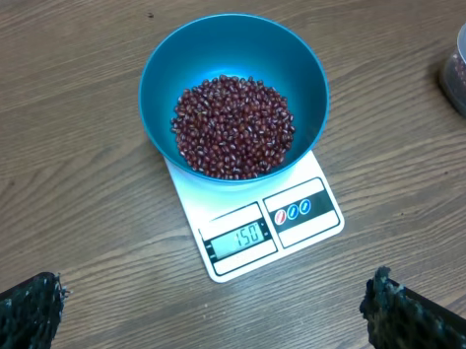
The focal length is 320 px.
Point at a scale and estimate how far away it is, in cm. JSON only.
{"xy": [257, 221], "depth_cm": 33.2}
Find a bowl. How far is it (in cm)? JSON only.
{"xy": [237, 44], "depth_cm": 33.0}
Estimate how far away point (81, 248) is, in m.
0.342
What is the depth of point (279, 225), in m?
0.332
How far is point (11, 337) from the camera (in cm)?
7.5
